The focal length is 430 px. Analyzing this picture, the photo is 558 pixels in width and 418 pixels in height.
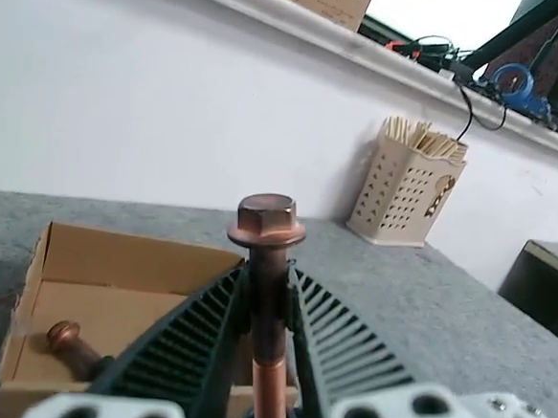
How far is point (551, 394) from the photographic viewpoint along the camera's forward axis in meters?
0.45

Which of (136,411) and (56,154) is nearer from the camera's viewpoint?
(136,411)

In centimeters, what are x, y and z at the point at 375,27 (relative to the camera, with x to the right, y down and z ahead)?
(24.5, -46.2, 109.8)

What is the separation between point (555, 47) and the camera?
1.08 m

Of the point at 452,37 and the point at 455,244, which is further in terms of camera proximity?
the point at 452,37

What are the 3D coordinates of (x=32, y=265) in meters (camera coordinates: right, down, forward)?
(-0.150, 0.034, 0.265)

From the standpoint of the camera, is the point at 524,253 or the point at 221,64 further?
the point at 524,253

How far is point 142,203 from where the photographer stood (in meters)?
0.50

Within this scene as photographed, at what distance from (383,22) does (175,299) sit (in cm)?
98.9

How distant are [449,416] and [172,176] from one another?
0.47 metres

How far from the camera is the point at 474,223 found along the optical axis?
90.6 cm

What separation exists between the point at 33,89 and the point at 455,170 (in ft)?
1.87

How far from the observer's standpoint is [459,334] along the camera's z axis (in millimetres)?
493

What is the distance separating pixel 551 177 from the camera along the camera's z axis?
3.250ft

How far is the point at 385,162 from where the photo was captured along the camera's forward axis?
2.099 ft

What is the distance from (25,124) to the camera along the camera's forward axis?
402 mm

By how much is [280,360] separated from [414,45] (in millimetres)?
628
